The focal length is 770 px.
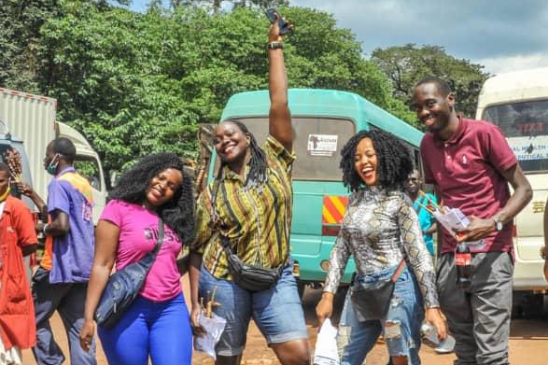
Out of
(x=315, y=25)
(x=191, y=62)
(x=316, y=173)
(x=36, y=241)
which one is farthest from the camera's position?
(x=315, y=25)

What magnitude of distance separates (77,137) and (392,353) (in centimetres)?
1262

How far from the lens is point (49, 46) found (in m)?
22.3

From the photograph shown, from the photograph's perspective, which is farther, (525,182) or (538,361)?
(538,361)

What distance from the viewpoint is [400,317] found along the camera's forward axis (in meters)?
4.09

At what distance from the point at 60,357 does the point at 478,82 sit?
5337 cm

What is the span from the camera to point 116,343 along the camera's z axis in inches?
162

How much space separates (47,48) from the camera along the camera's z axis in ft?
73.1

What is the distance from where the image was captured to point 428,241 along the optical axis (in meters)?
8.66

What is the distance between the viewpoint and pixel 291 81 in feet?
128

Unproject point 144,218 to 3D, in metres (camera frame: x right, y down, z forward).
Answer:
(-0.70, 0.20, 4.25)

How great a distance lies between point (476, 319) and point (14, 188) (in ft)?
17.4

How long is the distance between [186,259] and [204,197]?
65 cm

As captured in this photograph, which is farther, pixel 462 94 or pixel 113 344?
pixel 462 94

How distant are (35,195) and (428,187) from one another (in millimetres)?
3748

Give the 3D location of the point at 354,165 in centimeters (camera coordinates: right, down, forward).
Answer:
(46, -10, 437)

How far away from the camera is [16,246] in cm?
577

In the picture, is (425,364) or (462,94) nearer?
(425,364)

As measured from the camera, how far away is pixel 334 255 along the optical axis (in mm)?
4416

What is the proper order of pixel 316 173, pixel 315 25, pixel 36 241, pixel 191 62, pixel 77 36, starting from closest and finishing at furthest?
pixel 36 241
pixel 316 173
pixel 77 36
pixel 191 62
pixel 315 25

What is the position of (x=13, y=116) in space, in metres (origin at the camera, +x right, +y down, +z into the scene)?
(-4.31, -1.11, 13.29)

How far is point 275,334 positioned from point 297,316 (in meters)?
0.15

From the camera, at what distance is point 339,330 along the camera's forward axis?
14.2 feet
